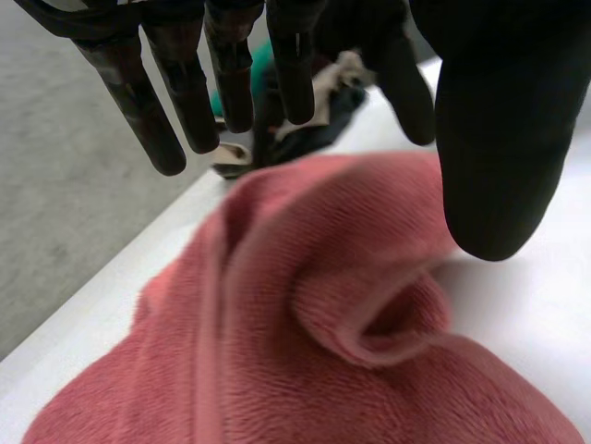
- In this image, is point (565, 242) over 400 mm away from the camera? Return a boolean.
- False
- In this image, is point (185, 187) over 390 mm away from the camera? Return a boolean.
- True
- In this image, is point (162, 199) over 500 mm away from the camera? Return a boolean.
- True
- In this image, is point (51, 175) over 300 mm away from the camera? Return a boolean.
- True
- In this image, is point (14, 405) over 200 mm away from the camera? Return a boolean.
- True
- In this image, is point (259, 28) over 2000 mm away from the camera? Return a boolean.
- False
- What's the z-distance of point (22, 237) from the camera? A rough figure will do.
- Approximately 597 mm.
